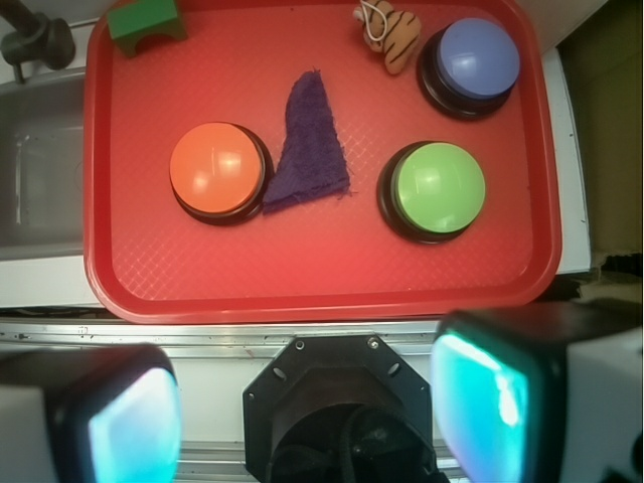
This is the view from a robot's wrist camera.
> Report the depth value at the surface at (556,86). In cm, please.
30.6 centimeters
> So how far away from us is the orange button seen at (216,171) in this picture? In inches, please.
10.3 inches
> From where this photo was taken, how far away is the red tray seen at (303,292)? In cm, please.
29.1 centimeters
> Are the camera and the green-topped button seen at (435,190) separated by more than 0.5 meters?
no
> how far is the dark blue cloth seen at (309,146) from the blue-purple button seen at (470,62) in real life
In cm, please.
14.7 centimeters
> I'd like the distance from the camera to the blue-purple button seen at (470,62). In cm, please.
25.8 centimeters
